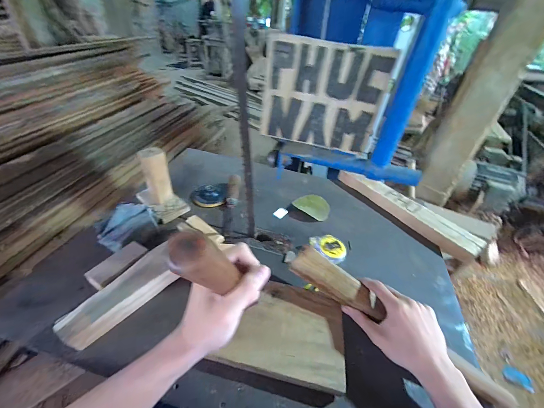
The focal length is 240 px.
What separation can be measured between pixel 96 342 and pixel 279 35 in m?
0.536

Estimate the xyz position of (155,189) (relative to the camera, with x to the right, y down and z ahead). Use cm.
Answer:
(-27.3, -3.5, 57.4)

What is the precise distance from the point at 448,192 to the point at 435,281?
82.3 centimetres

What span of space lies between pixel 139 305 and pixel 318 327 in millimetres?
304

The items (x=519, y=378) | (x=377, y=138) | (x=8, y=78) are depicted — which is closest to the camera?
(x=377, y=138)

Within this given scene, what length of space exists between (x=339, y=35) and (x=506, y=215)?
1664 millimetres

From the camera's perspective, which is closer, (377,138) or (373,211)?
(377,138)

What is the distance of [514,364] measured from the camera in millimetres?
1174

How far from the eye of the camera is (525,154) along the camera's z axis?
1.348m

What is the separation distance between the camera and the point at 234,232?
22.47 inches

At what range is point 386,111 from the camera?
0.351m

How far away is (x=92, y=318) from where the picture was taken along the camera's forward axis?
0.358 metres

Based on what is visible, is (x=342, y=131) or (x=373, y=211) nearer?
(x=342, y=131)

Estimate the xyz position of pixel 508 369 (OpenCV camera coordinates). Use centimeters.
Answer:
(110.0, 76.6, 113.5)

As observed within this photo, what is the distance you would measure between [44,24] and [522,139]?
321.1cm

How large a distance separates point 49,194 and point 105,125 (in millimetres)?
480

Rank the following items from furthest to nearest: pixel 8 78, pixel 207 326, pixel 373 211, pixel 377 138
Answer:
pixel 8 78, pixel 373 211, pixel 377 138, pixel 207 326

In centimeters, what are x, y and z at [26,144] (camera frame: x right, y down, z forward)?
(-114.4, -27.5, 113.6)

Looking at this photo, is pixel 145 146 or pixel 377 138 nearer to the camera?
pixel 377 138

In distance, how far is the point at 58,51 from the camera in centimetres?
161.5

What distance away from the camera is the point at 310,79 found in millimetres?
363

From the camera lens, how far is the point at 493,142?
1325mm

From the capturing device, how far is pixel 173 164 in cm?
73.1
